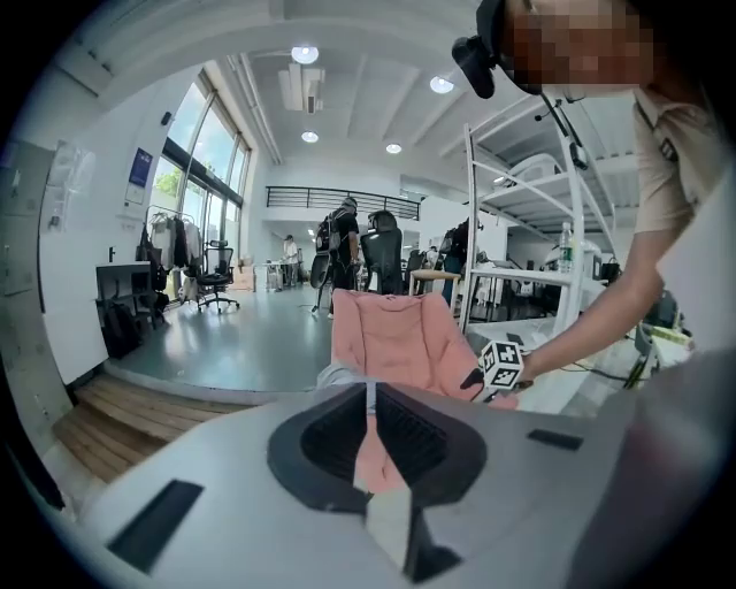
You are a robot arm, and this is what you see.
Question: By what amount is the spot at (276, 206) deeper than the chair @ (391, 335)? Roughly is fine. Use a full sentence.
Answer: Measured from the camera, the spot at (276, 206) sits behind the chair @ (391, 335) by 4.7 metres.

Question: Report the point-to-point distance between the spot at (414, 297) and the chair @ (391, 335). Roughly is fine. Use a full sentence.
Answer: The spot at (414, 297) and the chair @ (391, 335) sit about 0.3 metres from each other.

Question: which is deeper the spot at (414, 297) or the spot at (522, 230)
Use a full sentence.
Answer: Between the spot at (414, 297) and the spot at (522, 230), the greater distance from the camera belongs to the spot at (522, 230).

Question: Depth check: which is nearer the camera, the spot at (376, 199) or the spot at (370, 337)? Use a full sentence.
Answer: The spot at (376, 199) and the spot at (370, 337) differ in depth, and the closer of them is the spot at (370, 337).

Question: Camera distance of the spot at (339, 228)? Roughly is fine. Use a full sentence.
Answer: From where the picture was taken, the spot at (339, 228) is about 2.0 metres away.

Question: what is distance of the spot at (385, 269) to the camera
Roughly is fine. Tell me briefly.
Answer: The spot at (385, 269) is at a depth of 1.4 metres.

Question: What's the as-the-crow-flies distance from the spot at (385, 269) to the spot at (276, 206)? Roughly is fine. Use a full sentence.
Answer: The spot at (385, 269) and the spot at (276, 206) sit about 6.3 metres from each other.

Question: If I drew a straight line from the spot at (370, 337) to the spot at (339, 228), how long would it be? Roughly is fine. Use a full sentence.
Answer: The spot at (339, 228) lies at a distance from the spot at (370, 337) of about 1.6 metres.

